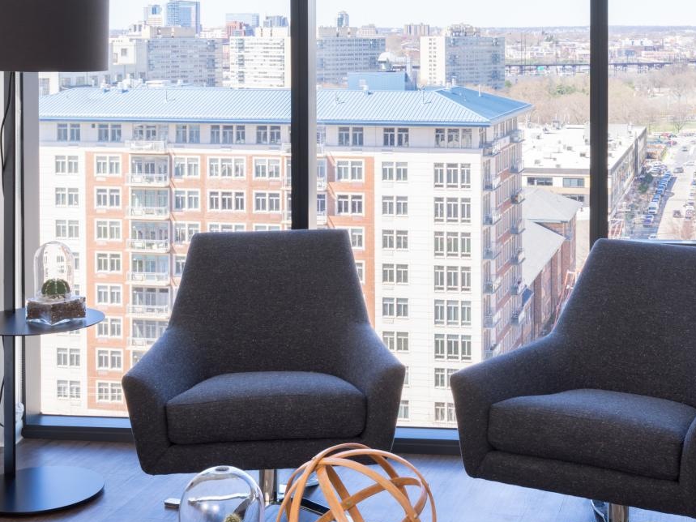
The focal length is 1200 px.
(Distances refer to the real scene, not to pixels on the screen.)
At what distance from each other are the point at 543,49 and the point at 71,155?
185 centimetres

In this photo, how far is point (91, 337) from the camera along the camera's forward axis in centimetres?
479

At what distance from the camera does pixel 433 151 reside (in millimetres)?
4488

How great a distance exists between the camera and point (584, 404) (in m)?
3.30

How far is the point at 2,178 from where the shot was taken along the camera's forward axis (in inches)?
175

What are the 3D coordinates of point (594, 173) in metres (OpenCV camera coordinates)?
(0.91, -0.33, 4.38)

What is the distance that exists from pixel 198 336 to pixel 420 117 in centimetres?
121

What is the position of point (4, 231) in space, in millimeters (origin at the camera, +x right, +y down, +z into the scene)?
(-1256, -109, 4516)

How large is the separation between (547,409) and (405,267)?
4.70 feet

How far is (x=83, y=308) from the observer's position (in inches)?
151

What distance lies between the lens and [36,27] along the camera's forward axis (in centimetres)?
376

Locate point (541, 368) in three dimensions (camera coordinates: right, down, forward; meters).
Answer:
(0.59, 0.33, 3.64)

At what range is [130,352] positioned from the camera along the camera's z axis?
15.6ft

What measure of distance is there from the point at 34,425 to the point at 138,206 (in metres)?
0.97

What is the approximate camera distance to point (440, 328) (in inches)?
180

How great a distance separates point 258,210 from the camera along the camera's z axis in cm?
467

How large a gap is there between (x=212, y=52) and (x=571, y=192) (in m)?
1.46

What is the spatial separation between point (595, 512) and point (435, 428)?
3.15ft

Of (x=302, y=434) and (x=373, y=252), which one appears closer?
(x=302, y=434)

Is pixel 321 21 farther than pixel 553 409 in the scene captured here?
Yes

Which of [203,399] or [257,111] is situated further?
[257,111]
